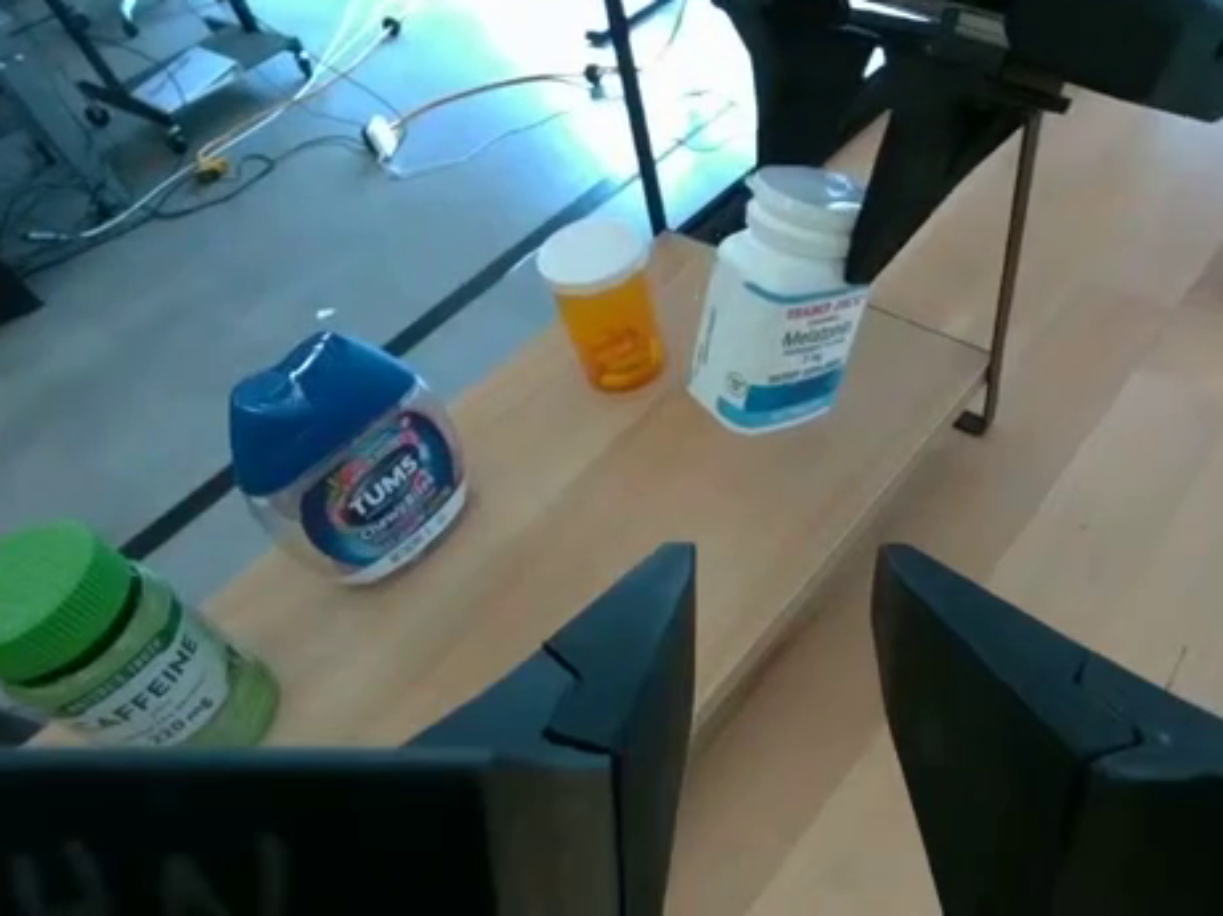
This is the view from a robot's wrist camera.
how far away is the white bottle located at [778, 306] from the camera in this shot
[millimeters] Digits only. 275
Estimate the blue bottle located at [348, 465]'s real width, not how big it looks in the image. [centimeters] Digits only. 6.6
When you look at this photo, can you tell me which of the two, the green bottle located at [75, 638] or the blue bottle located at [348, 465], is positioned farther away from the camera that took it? blue bottle
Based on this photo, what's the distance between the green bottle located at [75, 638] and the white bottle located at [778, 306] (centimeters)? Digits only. 21.7
